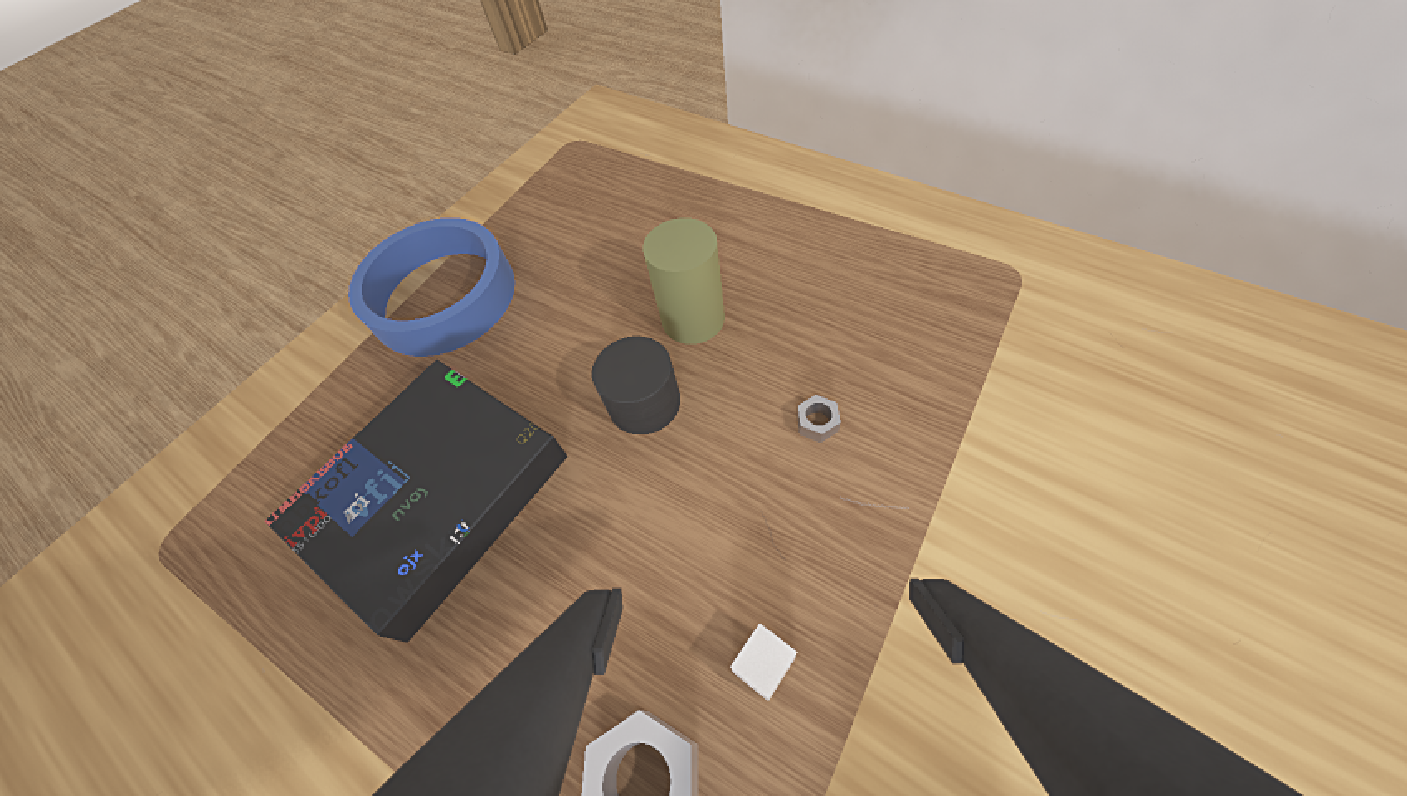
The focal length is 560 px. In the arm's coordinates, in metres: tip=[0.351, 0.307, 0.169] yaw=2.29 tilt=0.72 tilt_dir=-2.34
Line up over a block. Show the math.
Block: pixel (764, 662)
Where the gripper would land, going straight down: (766, 651)
Offset right in the picture ≈ -0.001 m
Offset up in the picture ≈ -0.004 m
Picture right, in the arm's axes = (cos(yaw), sin(yaw)) = (cos(2.29), sin(2.29)) = (-0.659, 0.752)
Picture up, in the arm's axes = (-sin(yaw), cos(yaw)) = (-0.752, -0.659)
Move = offset right · picture right + offset up · picture up = -0.001 · (-0.659, 0.752) + (-0.004) · (-0.752, -0.659) = (0.004, 0.002) m
Goal = tip + move = (0.351, 0.307) + (0.004, 0.002) = (0.355, 0.309) m
Length of the move = √(0.004² + 0.002²) = 0.004 m
Lined up before the move (within 0.02 m)? 0.004 < 0.02, so yes
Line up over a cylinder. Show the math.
Cylinder: pixel (637, 385)
Where the gripper would land, going straight down: (766, 651)
Offset right in the picture ≈ -0.052 m
Offset up in the picture ≈ 0.116 m
Picture right, in the arm's axes = (cos(yaw), sin(yaw)) = (cos(2.29), sin(2.29)) = (-0.659, 0.752)
Picture up, in the arm's axes = (-sin(yaw), cos(yaw)) = (-0.752, -0.659)
Move = offset right · picture right + offset up · picture up = -0.052 · (-0.659, 0.752) + 0.116 · (-0.752, -0.659) = (-0.053, -0.116) m
Goal = tip + move = (0.351, 0.307) + (-0.053, -0.116) = (0.298, 0.191) m
Length of the move = √((-0.053)² + (-0.116)²) = 0.128 m
Lined up before the move (within 0.02 m)? 0.128 ≥ 0.02, so no
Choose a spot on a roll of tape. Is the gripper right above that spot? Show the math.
Roll of tape: pixel (410, 257)
Where the gripper would land, going straight down: (766, 651)
Offset right in the picture ≈ -0.211 m
Offset up in the picture ≈ 0.243 m
Picture right, in the arm's axes = (cos(yaw), sin(yaw)) = (cos(2.29), sin(2.29)) = (-0.659, 0.752)
Picture up, in the arm's axes = (-sin(yaw), cos(yaw)) = (-0.752, -0.659)
Move = offset right · picture right + offset up · picture up = -0.211 · (-0.659, 0.752) + 0.243 · (-0.752, -0.659) = (-0.044, -0.319) m
Goal = tip + move = (0.351, 0.307) + (-0.044, -0.319) = (0.307, -0.012) m
Length of the move = √((-0.044)² + (-0.319)²) = 0.322 m
Lined up (within 0.02 m)? 0.322 ≥ 0.02, so no
